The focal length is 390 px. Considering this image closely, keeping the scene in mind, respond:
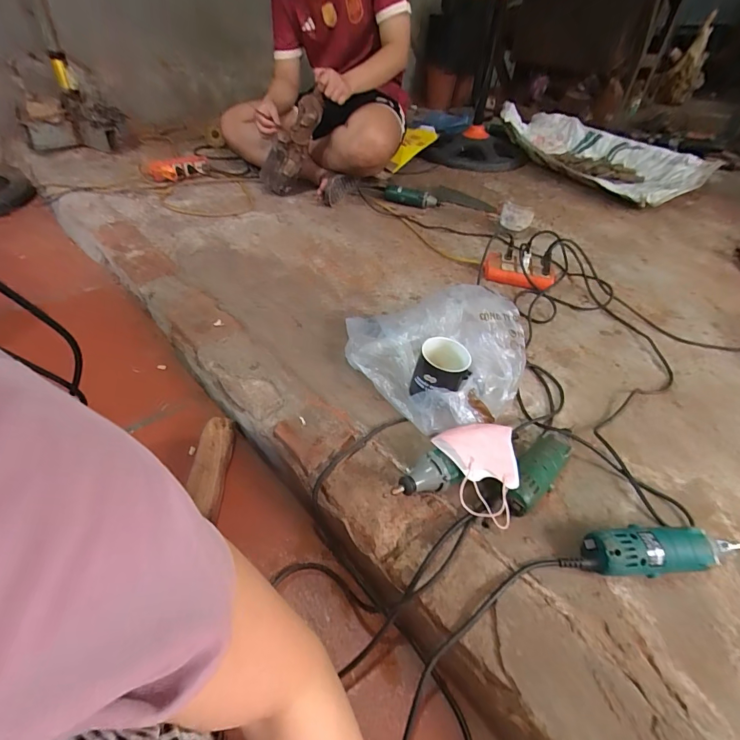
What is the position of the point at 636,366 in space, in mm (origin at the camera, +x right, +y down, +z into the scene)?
(570, -8, 824)

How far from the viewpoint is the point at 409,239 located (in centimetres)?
116.2

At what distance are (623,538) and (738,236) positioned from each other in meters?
1.514

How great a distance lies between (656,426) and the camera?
0.691 metres

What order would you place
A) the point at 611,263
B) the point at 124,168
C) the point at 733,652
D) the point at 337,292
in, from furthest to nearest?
the point at 124,168 > the point at 611,263 > the point at 337,292 > the point at 733,652

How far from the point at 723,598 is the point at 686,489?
160 mm

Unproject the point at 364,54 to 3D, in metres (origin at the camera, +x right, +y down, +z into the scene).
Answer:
(-0.020, -1.261, 1.541)

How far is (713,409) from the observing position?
73.9cm

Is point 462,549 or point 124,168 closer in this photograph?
point 462,549

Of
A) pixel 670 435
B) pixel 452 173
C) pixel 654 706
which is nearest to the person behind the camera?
pixel 654 706

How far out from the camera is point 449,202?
1388 mm

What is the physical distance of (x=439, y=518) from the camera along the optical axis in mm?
496

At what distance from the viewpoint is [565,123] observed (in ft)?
7.181

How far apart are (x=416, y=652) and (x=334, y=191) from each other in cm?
125.0

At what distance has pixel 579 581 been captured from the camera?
460mm

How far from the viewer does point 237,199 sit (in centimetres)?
121.8

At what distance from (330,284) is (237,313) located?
249mm

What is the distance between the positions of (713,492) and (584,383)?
0.256 metres

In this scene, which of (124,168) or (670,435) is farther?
(124,168)

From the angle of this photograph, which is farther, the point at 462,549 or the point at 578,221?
the point at 578,221

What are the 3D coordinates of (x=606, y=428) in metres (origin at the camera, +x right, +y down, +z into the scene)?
(0.413, 0.103, 0.672)

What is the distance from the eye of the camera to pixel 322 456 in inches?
21.64

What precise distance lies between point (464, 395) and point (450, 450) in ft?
0.329
